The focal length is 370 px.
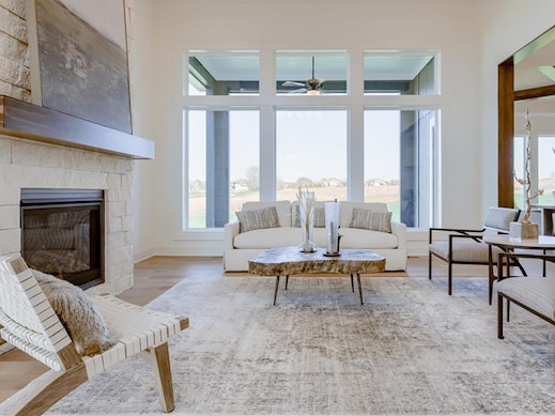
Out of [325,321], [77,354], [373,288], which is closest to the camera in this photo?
[77,354]

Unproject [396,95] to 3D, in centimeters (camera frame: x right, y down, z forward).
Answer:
(194, -183, 585)

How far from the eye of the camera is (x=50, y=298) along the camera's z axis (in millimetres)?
1379

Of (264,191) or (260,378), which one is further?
(264,191)

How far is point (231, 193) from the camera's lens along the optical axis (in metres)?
6.13

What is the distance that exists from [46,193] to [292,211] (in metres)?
3.00

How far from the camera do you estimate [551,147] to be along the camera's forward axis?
30.6 ft

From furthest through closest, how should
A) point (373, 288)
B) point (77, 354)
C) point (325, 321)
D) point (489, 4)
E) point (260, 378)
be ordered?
point (489, 4) → point (373, 288) → point (325, 321) → point (260, 378) → point (77, 354)

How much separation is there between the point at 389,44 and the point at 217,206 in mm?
3836

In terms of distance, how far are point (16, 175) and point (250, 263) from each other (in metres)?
1.75

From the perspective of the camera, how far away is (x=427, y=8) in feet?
18.5

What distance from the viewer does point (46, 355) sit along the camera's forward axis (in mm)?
1421

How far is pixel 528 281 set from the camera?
2.08 m

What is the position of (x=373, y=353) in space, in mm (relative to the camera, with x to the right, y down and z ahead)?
(588, 886, 2197)

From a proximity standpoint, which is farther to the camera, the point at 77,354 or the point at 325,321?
the point at 325,321

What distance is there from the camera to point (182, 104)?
5978 millimetres

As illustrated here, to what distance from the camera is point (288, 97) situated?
5.87 m

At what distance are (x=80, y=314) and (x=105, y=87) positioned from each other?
2533mm

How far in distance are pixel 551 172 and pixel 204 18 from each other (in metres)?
9.39

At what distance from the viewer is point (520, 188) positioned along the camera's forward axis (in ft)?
29.9

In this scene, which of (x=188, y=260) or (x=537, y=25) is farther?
(x=188, y=260)

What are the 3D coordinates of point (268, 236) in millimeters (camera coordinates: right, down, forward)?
(-100, 363, 4623)

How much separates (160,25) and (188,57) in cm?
62
